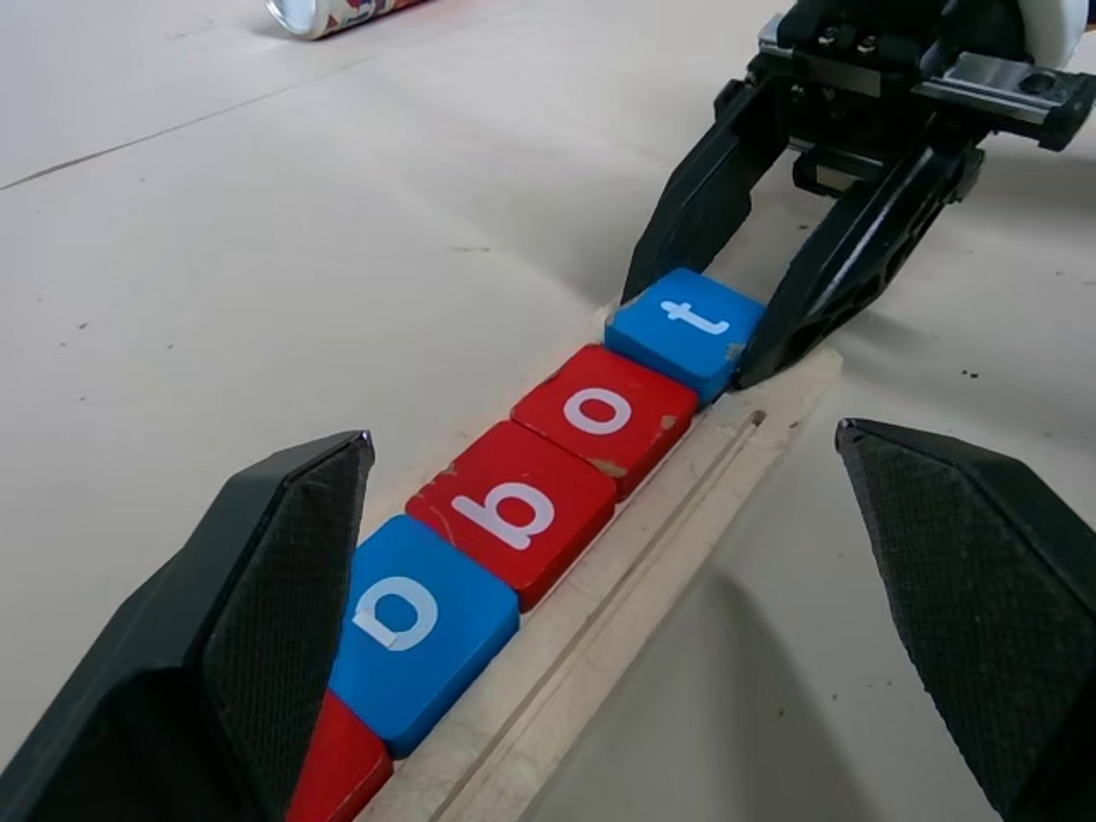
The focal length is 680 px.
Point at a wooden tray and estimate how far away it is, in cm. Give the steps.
Position in the image: (677, 547)
Edge pixels: (573, 567), (651, 634)
Span in the image = √((651 - 573)² + (634 - 567)²) = 103 px
Real span ≈ 1.8 cm
Depth = focal length · real span / span in the image = 680 · 1.8 / 103 = 11.9 cm
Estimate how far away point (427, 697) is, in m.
0.103
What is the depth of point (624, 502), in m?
0.135
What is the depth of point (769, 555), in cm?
13.1
